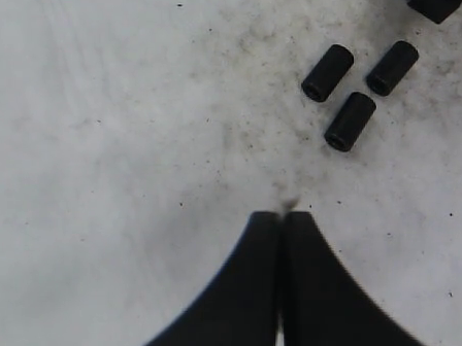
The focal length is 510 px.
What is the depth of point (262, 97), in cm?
30.4
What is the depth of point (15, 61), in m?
0.279
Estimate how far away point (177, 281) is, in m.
0.267
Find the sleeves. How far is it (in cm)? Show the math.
Pixel: (351, 122)
Endpoints: (333, 148), (366, 96)
Apparent span = sqrt((366 - 333)^2 + (148 - 96)^2) = 62 px
Actual span ≈ 3.7 cm
Depth = focal length * actual span / apparent span = 510 * 3.7 / 62 = 30.4 cm
